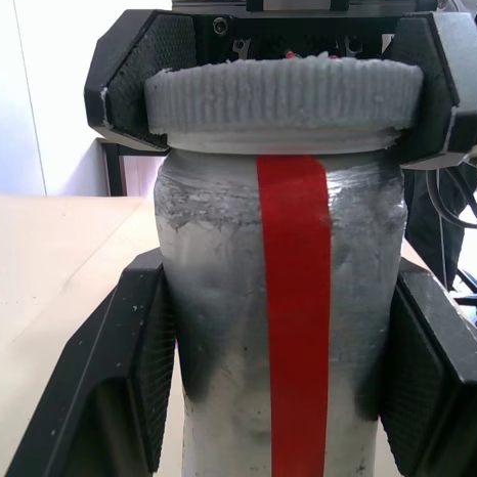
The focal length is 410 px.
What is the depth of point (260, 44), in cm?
11.3
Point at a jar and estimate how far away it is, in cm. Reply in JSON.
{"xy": [278, 322], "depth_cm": 6.4}
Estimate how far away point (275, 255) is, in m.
0.061
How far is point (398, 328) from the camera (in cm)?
7.0
